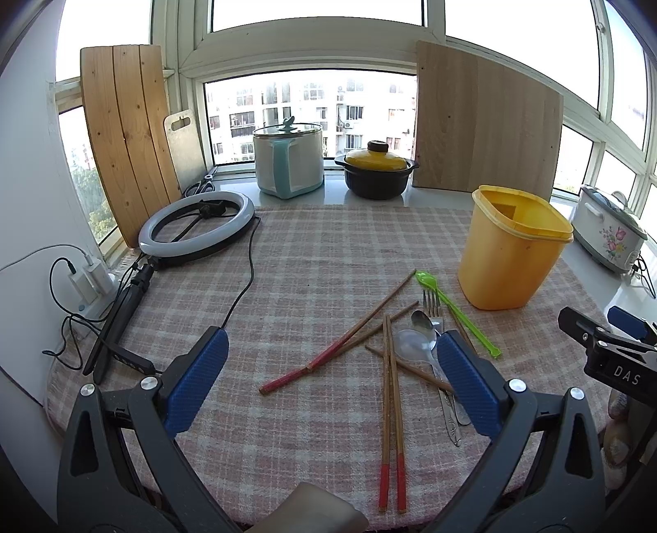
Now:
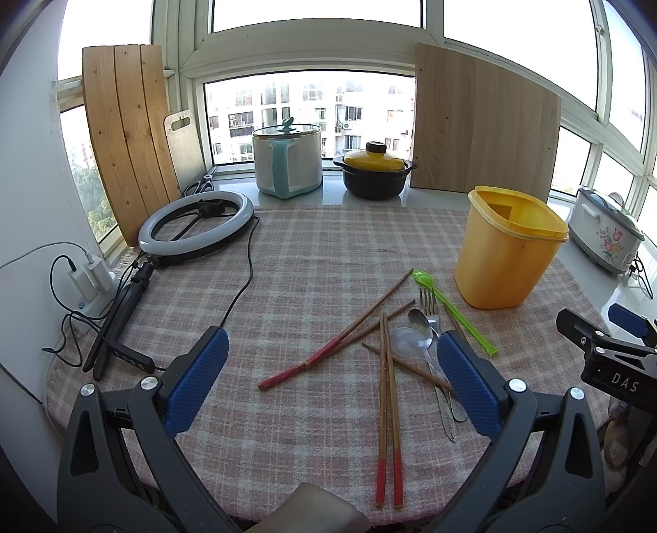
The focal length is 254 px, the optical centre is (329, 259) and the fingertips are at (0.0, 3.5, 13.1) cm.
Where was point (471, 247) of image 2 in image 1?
[475, 247]
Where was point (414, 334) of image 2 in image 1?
[418, 337]
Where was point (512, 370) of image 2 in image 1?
[516, 373]
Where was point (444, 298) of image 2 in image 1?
[448, 299]
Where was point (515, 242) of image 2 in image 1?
[520, 243]
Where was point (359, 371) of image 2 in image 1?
[362, 374]
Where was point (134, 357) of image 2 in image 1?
[134, 360]
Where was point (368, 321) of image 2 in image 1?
[371, 323]
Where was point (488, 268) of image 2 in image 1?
[492, 269]
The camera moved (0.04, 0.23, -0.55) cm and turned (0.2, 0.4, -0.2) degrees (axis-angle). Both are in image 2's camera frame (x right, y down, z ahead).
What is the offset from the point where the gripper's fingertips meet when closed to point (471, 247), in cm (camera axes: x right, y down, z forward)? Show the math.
In image 1: (475, 247)
Lens distortion: too large to triangulate
Depth ≈ 29.6 cm
Right of the camera ≈ 18.6 cm
Down from the camera ≈ -1.6 cm
Offset = (right, down, depth) − fingertips = (18.6, -1.6, 29.6) − (0.0, 3.5, 13.1) = (18.6, -5.1, 16.5) cm
Is that point where the fingertips would close? no
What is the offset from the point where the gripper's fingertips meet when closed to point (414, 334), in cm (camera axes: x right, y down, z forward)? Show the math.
In image 1: (418, 337)
Lens distortion: small
Corrected for the turn = (418, 337) rotated by (-0.2, -0.4, 0.2) degrees = (416, 338)
Parallax in y = 338 − 334 = 4 px, too small to triangulate
Depth ≈ 28.0 cm
Right of the camera ≈ 10.1 cm
Down from the camera ≈ 9.0 cm
Offset = (right, down, depth) − fingertips = (10.1, 9.0, 28.0) − (0.0, 3.5, 13.1) = (10.1, 5.5, 14.9) cm
Is that point where the fingertips would close? no
